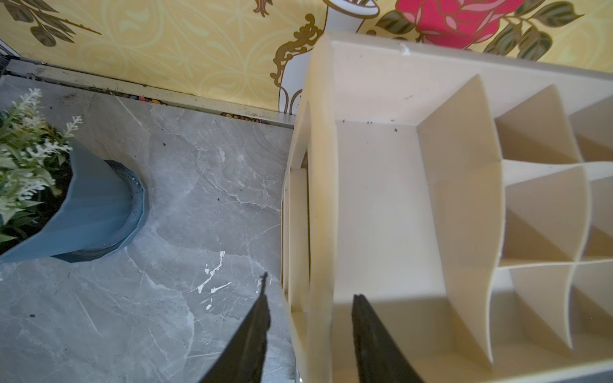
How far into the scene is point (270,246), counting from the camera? That's 13.4 in.
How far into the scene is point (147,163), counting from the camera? That's 13.3 in.
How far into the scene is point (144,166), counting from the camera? That's 13.2 in.
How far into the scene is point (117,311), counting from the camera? That's 11.2 in.
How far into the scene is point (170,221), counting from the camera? That's 12.7 in.
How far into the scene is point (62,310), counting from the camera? That's 10.8 in.
